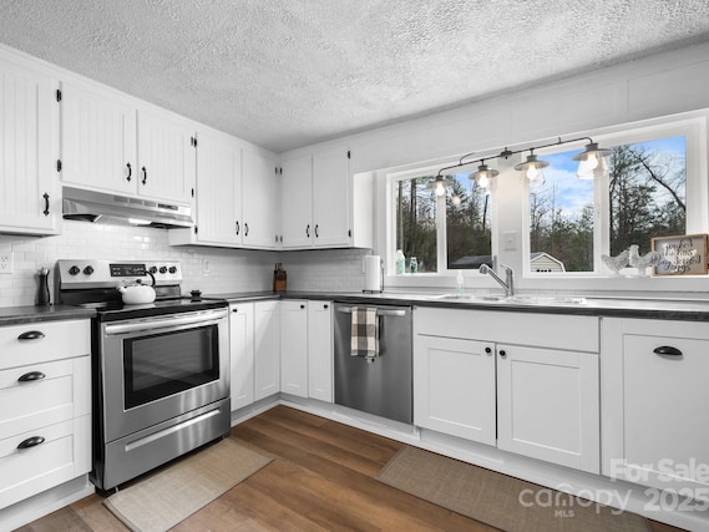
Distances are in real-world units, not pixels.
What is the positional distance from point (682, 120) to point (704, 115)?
10 centimetres

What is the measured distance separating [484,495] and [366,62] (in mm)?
2553

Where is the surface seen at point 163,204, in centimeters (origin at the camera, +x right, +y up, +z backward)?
(-143, 46, -264)

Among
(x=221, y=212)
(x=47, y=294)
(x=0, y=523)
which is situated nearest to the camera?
(x=0, y=523)

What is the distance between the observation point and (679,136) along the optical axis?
2435 millimetres

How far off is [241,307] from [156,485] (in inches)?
51.2

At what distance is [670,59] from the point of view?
6.98 feet

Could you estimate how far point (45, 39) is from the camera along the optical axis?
1864 millimetres

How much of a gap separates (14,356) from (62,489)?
2.56 feet

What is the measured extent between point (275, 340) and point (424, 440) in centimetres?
149

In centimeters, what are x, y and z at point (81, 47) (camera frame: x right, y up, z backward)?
(-152, 121, -195)

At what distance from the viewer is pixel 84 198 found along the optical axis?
221 centimetres

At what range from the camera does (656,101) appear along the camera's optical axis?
216 cm

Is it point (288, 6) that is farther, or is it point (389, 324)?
point (389, 324)

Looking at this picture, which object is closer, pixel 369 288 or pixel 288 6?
pixel 288 6

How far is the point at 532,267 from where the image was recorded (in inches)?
113

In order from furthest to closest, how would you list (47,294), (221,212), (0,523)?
1. (221,212)
2. (47,294)
3. (0,523)

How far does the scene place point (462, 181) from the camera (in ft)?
10.6

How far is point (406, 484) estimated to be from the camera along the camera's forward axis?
208cm

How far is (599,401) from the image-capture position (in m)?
1.97

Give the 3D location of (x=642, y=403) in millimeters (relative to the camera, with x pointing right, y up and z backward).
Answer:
(1436, -685, -1866)

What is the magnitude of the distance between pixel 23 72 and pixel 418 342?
2890 mm

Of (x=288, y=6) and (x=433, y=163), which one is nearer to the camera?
(x=288, y=6)
